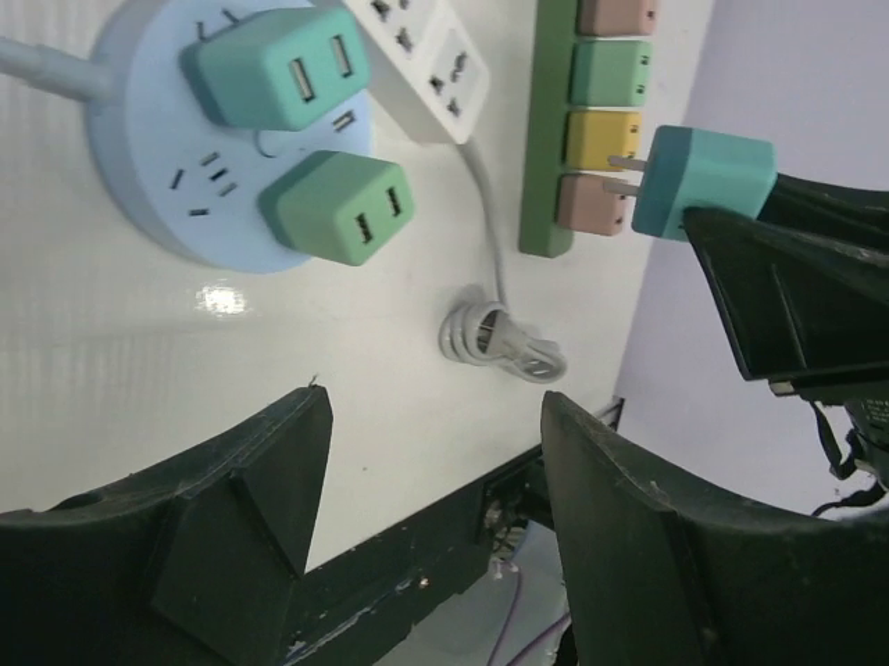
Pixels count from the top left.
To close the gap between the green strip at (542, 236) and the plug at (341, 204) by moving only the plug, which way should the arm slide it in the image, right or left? right
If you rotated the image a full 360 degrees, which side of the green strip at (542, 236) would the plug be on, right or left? left
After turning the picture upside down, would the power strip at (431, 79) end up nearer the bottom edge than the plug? yes
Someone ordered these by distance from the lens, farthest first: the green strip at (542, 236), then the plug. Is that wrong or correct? correct
